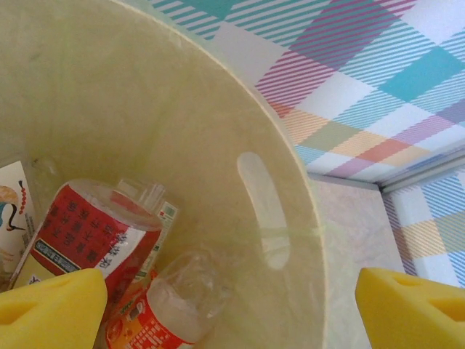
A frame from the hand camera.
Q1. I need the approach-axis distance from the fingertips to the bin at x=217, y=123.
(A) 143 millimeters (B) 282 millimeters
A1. A

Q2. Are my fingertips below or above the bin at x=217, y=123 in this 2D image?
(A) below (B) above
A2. A

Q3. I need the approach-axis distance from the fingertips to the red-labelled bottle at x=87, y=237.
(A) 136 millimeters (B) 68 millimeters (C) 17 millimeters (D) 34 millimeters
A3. B

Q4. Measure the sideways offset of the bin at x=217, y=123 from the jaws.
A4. left by 9 millimeters

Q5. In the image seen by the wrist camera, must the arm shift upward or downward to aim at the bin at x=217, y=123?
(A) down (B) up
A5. B

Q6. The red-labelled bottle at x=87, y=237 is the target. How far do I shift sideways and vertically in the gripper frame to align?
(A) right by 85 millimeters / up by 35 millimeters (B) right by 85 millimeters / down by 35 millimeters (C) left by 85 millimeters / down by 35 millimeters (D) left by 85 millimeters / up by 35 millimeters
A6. C

